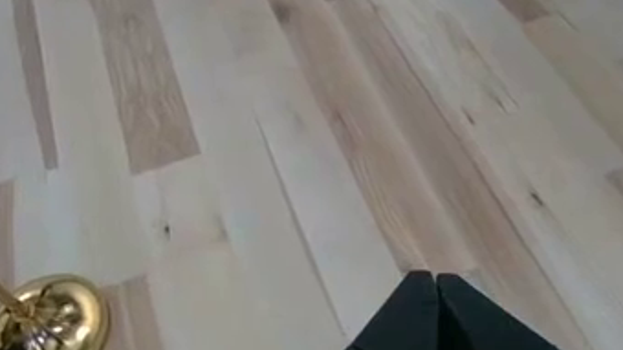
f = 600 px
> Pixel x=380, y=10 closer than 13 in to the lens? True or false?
false
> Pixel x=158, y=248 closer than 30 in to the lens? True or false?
true
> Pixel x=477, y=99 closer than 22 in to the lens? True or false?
true
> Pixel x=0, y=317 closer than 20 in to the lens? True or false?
true
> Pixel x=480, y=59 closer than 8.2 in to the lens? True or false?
false
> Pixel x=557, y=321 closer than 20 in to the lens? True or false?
true
